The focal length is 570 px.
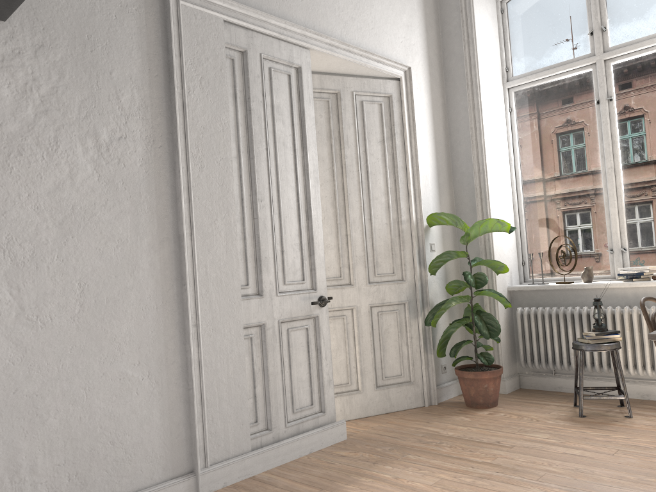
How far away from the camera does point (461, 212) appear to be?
533 centimetres

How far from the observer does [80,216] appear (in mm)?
2814

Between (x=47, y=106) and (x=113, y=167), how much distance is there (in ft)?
1.37

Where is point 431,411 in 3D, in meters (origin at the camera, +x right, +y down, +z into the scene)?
(0.84, 1.31, 4.62)

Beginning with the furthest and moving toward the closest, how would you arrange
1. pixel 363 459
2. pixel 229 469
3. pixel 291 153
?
1. pixel 291 153
2. pixel 363 459
3. pixel 229 469

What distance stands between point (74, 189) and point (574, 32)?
4.46 meters

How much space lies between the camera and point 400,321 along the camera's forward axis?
4787 millimetres

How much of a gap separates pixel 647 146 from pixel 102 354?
4426 millimetres

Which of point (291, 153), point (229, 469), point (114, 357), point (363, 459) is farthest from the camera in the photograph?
point (291, 153)

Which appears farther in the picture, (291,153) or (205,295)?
(291,153)

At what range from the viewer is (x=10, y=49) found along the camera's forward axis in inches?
104

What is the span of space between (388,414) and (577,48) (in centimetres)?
362

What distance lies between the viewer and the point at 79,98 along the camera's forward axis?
2855 mm

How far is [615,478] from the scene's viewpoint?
2991 mm

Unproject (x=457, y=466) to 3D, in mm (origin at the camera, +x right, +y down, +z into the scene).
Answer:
(762, 1264, 3336)

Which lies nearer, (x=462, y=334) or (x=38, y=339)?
(x=38, y=339)

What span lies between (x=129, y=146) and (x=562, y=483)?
9.49ft

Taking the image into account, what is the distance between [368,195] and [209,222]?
1751 millimetres

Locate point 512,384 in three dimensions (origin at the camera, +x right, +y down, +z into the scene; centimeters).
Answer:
(167, 121, 514)

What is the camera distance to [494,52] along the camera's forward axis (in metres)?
5.43

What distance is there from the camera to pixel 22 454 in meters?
2.54

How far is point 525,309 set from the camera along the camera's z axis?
503cm

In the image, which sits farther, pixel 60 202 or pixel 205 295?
pixel 205 295
